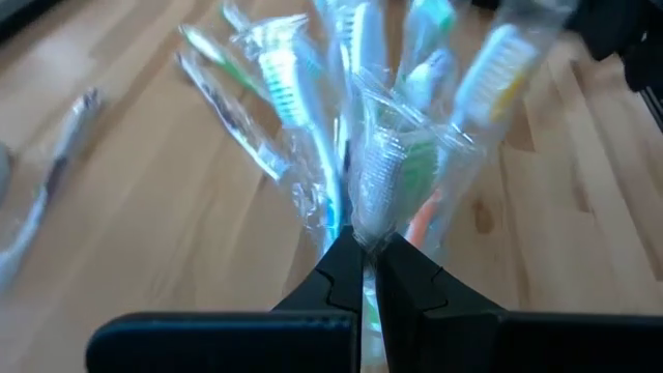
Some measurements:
Would you say point x=103, y=27 lies more than 23 cm from where the camera is? -> Yep
I want to know how far point x=641, y=180 is from the camera. (in cm) -> 36.1 cm
Guess how far point x=493, y=262 is from the lens. (in cm) -> 27.6 cm
